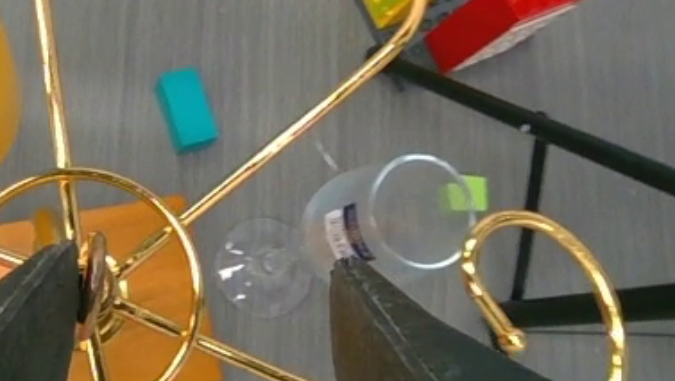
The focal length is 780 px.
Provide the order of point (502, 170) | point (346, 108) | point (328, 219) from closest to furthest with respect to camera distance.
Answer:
point (328, 219)
point (346, 108)
point (502, 170)

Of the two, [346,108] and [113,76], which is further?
[346,108]

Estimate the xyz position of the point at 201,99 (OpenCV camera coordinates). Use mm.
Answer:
(-90, -60, 501)

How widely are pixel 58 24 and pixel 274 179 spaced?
0.591ft

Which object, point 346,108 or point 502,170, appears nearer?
point 346,108

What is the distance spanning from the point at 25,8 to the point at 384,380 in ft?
1.509

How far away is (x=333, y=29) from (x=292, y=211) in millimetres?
142

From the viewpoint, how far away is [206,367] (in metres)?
0.471

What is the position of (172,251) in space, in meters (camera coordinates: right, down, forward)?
(-0.104, 0.038, 0.476)

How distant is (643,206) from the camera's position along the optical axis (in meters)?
0.649

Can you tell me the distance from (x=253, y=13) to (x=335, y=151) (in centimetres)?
11.5

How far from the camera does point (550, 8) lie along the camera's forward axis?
518 millimetres

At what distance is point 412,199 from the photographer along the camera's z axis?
1.069 ft

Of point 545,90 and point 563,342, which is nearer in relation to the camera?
point 563,342

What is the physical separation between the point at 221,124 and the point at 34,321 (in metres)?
0.422

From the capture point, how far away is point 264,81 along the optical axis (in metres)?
0.545

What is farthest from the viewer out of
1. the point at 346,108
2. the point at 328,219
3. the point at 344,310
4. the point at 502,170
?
the point at 502,170

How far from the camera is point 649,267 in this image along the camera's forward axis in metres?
0.639

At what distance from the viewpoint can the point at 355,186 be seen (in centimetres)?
33.4

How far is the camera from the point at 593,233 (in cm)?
62.6

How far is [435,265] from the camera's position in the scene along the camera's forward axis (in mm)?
323

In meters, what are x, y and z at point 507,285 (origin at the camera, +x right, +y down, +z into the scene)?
(0.120, 0.068, 0.584)

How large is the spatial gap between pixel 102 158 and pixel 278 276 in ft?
0.461
